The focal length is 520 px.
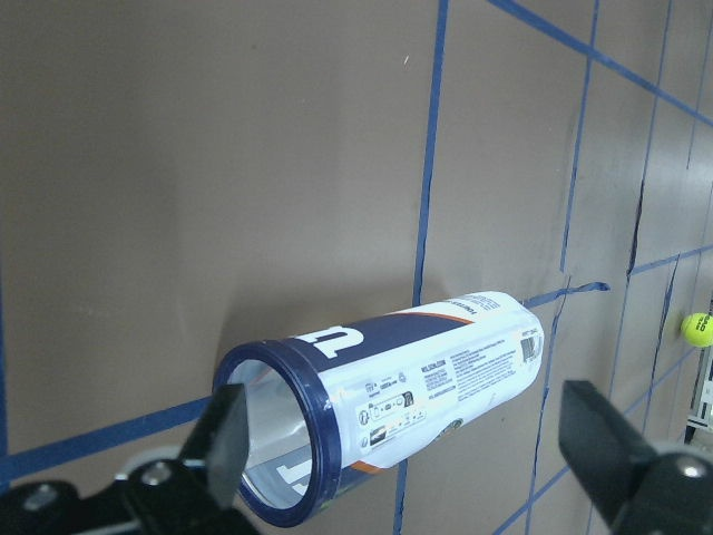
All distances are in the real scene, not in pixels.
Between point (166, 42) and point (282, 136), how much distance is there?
0.215 feet

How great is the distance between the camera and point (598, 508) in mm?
120

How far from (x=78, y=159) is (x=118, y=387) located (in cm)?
9.1

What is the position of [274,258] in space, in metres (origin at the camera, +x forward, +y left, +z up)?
(0.259, 0.045, 0.004)

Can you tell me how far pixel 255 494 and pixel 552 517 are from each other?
0.54 meters

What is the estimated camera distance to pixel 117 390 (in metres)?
0.21

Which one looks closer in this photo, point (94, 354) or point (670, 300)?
point (94, 354)

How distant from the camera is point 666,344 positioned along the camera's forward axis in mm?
944

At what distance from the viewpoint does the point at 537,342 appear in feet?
1.09

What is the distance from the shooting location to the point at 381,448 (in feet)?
0.73

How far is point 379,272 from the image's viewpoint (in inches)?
12.59

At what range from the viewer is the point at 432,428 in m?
0.25

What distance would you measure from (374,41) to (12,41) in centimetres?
17.5

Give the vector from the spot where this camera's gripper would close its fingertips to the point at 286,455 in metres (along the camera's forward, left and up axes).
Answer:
(0.081, 0.048, -0.049)

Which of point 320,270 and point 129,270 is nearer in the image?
point 129,270

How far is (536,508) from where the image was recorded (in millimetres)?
594

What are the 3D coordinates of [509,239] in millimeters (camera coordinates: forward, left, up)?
(435, -120, 22)

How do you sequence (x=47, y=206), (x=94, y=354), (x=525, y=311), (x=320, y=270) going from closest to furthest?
(x=47, y=206), (x=94, y=354), (x=320, y=270), (x=525, y=311)

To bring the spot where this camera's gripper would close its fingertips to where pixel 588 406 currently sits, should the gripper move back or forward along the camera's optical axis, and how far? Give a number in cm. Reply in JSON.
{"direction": "back", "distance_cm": 3.3}

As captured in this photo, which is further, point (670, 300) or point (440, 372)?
point (670, 300)

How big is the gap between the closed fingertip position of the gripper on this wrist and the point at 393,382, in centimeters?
7.3

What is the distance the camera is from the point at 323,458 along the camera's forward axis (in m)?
0.20

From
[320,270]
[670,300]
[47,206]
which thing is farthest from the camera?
[670,300]

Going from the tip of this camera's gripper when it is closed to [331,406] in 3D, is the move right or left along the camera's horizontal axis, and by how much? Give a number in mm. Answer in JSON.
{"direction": "left", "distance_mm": 25}

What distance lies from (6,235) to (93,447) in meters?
0.09

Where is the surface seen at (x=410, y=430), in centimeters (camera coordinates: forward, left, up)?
(23.7, -2.0, -7.5)

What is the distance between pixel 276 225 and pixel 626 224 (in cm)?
54.8
